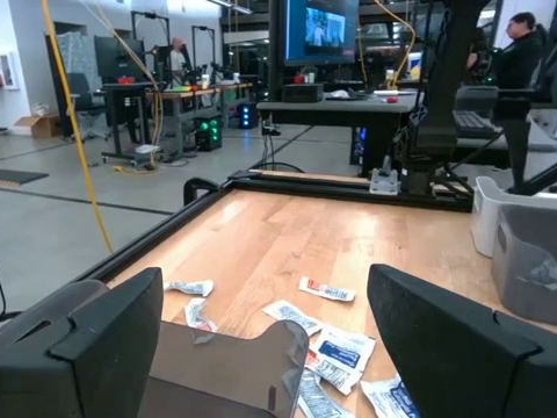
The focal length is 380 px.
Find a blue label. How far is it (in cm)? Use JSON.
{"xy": [342, 354], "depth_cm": 33.2}
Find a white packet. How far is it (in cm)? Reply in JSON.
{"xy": [283, 311], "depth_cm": 39.7}
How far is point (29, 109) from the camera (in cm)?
537.2
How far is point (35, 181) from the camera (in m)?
3.958
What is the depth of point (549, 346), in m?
0.060
